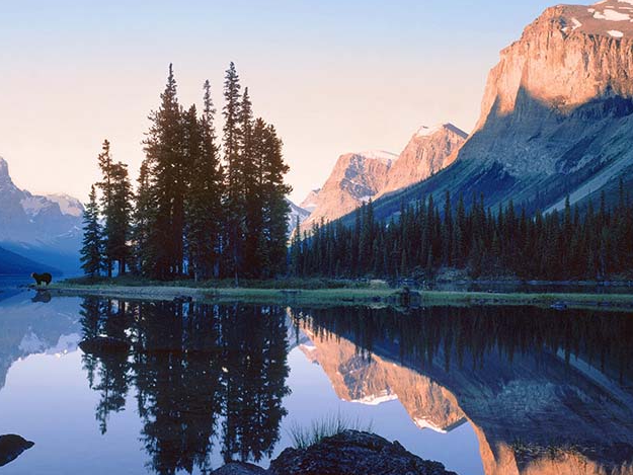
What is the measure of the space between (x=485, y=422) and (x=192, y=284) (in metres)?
57.1

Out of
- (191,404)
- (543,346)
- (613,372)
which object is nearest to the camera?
(191,404)

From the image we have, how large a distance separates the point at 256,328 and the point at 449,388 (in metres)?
18.7

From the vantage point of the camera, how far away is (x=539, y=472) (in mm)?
14646

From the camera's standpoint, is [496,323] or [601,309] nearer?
[496,323]

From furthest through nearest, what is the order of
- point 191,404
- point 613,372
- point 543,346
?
point 543,346
point 613,372
point 191,404

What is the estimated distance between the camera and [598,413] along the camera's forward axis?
21.0 m

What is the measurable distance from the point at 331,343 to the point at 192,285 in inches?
1566

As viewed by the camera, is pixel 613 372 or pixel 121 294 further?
pixel 121 294

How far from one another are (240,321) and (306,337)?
7.90m

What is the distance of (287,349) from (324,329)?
10504mm

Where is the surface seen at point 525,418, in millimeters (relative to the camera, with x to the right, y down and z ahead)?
(5716, 5018, 19825)

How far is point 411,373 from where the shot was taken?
89.1 ft

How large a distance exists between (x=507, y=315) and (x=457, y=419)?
1567 inches

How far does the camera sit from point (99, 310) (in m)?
55.7

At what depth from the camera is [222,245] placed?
7885cm

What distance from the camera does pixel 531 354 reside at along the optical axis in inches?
1293

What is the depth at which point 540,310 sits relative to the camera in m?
66.8

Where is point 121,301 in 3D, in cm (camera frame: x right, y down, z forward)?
(-1970, 646, 6786)

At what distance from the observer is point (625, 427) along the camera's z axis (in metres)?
19.2

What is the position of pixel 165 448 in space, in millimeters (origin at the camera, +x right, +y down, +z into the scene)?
(-3293, 4603, 14792)

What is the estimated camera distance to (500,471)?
582 inches

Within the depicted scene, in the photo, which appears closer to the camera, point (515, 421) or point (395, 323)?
point (515, 421)
